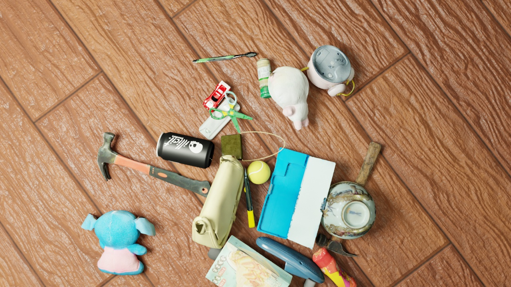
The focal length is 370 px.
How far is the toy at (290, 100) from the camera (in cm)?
100.2
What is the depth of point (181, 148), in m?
0.98
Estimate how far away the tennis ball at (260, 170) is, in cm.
102.1
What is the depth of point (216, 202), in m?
0.93
